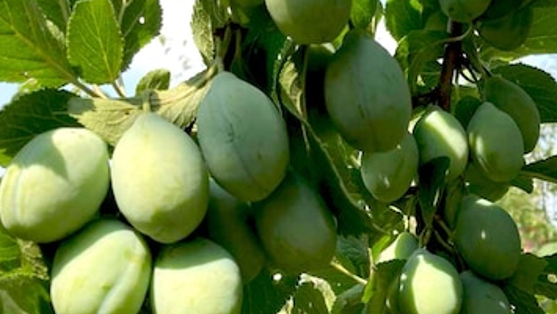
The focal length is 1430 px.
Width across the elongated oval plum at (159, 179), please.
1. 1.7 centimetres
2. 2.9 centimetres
2. 2.9 centimetres

